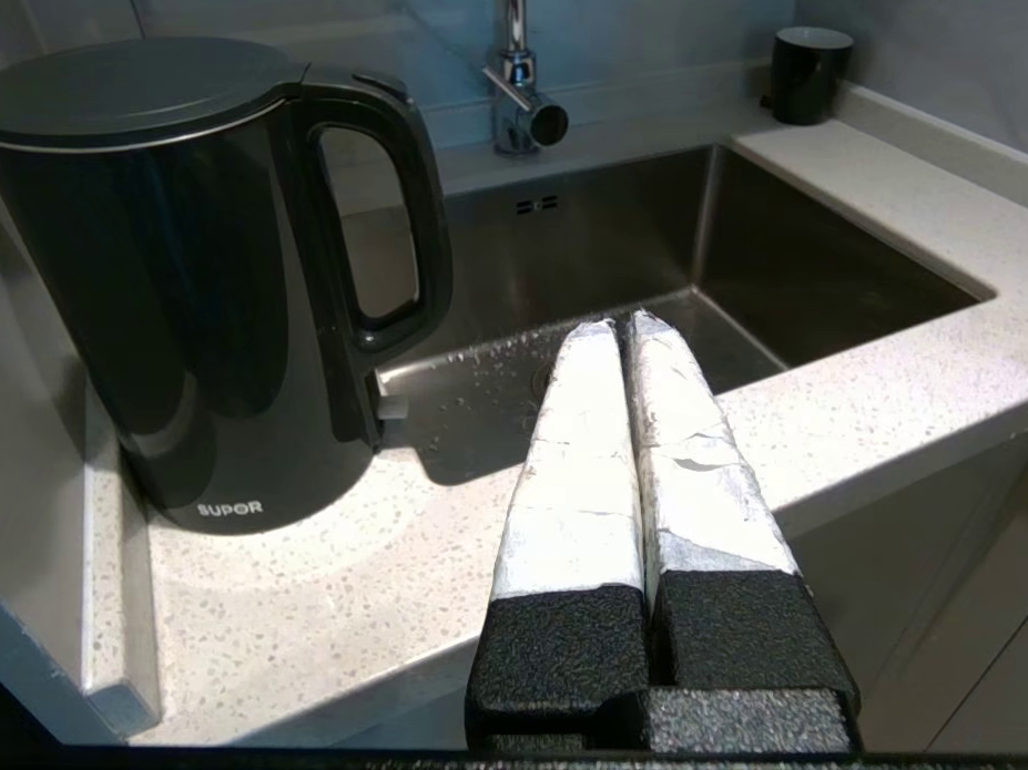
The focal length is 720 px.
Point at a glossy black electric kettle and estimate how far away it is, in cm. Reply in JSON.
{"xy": [176, 283], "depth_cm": 30.1}
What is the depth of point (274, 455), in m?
0.38
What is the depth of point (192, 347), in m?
0.32
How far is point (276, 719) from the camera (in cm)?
32.6
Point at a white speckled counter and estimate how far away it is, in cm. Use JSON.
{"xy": [309, 592], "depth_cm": 37.7}
